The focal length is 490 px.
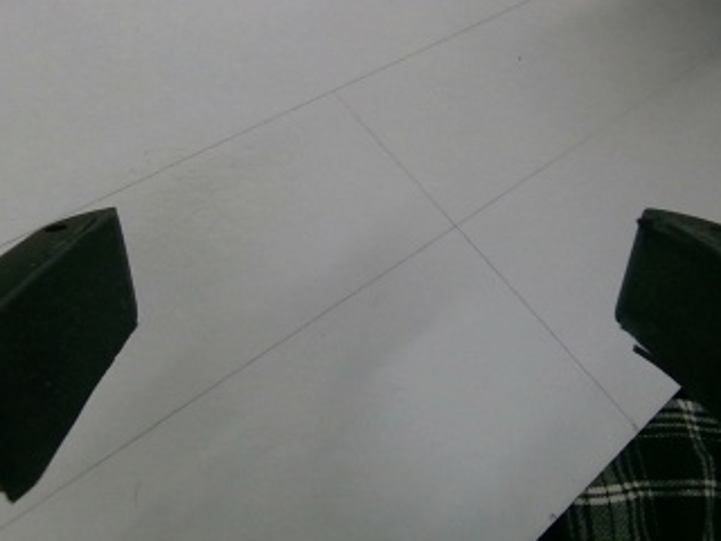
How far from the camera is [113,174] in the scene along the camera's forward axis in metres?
0.206

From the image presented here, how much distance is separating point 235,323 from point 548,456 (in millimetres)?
127

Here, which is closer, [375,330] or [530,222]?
[375,330]

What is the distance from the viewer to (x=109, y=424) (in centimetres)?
16.4

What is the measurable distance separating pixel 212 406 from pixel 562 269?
0.513 ft

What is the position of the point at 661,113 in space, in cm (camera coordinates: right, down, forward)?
(16.4, -8.5, 27.0)

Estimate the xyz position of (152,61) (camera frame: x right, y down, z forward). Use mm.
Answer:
(-103, -102, 236)

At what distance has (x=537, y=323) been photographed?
20.5 centimetres

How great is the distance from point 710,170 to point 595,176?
0.219 feet

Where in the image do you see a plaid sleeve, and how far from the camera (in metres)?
(659, 483), 0.185 metres

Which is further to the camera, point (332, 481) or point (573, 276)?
point (573, 276)

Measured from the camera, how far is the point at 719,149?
0.868 ft

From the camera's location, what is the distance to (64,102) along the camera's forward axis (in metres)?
0.218

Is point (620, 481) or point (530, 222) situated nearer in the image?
point (620, 481)

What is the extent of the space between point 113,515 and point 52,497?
20 millimetres

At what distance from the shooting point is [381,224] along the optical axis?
0.215m

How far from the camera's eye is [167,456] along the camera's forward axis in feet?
0.534

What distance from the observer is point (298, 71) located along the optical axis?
24.7 centimetres
